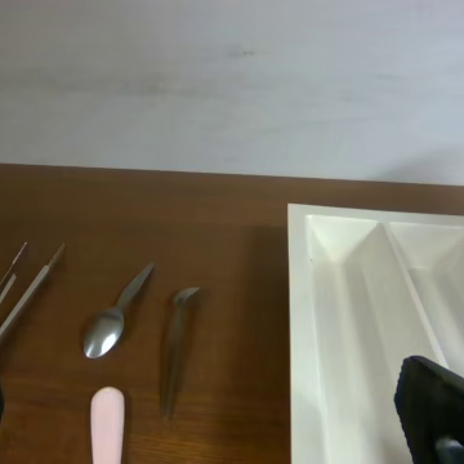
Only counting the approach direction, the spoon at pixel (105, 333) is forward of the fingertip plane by 19.3 cm.
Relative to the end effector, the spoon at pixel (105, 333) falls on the left.
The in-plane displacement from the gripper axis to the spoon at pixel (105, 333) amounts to 7.7 cm left and 14.7 cm down.
